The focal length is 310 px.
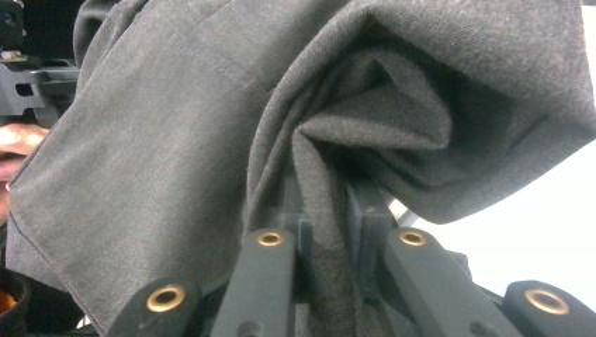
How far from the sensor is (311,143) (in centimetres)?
8.3

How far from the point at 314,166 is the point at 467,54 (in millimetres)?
43

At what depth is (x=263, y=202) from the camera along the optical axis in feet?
0.30

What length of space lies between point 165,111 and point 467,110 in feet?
0.37

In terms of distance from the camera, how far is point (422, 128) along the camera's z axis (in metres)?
0.08

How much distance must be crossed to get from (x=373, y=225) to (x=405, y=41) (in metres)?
0.04

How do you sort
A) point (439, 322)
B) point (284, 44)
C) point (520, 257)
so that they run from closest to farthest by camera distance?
1. point (439, 322)
2. point (284, 44)
3. point (520, 257)

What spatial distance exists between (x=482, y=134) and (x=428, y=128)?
0.01 m

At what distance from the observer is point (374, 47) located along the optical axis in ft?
0.24

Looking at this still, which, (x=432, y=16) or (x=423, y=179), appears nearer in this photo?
(x=432, y=16)

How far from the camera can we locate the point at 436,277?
57mm

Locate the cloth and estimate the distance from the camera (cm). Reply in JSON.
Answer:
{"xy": [211, 127], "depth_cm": 11.1}

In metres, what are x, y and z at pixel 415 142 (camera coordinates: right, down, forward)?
(0.030, -0.006, 0.076)

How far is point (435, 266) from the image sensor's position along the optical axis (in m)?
0.06

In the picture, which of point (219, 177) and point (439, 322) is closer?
point (439, 322)

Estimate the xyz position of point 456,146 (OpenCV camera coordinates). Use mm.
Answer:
(42, -6, 81)

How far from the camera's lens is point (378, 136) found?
7.8 cm

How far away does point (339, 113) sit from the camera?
81mm
